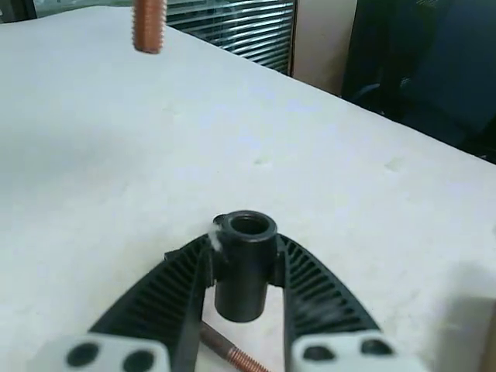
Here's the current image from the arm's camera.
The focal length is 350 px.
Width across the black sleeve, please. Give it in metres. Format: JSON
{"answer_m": 0.022}
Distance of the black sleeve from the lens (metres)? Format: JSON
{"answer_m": 0.117}
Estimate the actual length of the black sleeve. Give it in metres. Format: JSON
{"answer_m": 0.042}
